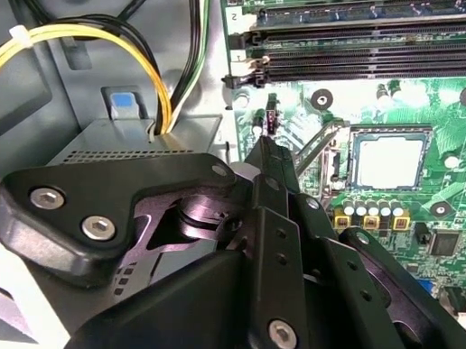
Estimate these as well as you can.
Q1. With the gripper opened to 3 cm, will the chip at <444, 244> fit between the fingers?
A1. Yes

